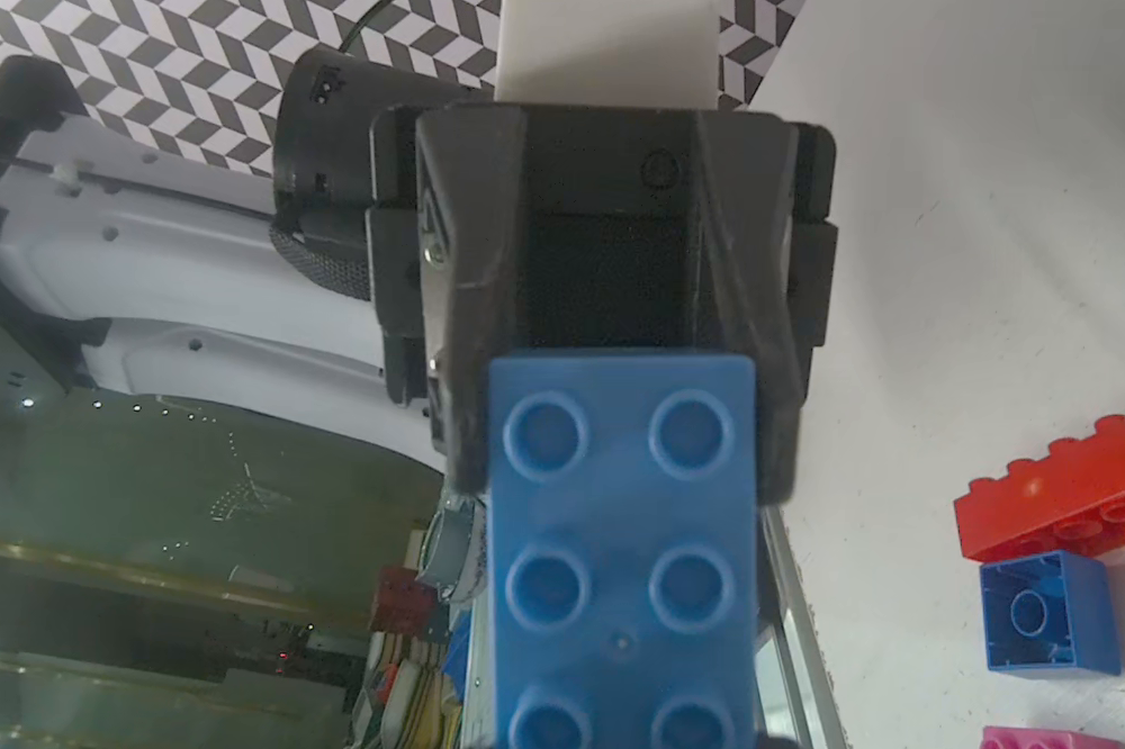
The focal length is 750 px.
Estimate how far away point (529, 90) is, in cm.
15.2
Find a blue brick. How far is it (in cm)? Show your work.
Location: (621, 432)
Edge pixels: (493, 638), (753, 638)
Span in pixels = 753 - 493 = 260 px
True span ≈ 3.0 cm
Distance from the camera = focal length × true span / span in pixels = 750 × 3.0 / 260 = 8.7 cm
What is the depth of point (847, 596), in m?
0.313
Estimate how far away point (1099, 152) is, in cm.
26.6
